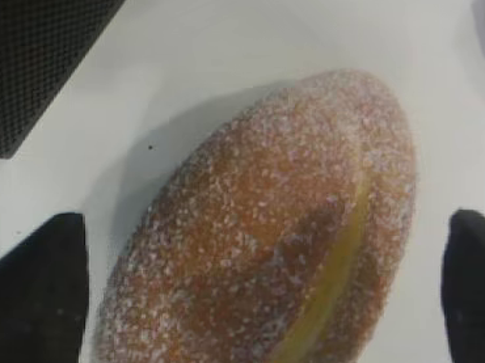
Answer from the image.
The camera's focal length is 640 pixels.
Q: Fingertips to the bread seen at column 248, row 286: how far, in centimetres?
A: Around 2.4 centimetres to the bread seen at column 248, row 286.
